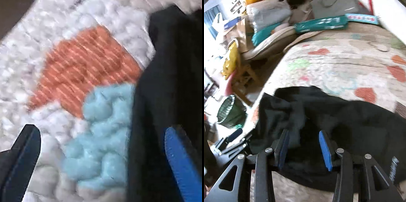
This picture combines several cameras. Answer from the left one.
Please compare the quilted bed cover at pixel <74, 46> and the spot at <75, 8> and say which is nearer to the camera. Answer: the quilted bed cover at pixel <74, 46>
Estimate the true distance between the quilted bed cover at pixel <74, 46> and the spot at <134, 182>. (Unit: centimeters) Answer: 12.9cm
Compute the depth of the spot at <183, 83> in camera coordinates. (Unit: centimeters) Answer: 14.2cm
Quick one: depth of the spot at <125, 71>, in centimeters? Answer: 19.1cm
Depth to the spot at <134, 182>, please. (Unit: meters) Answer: 0.129m
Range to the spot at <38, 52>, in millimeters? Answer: 209mm
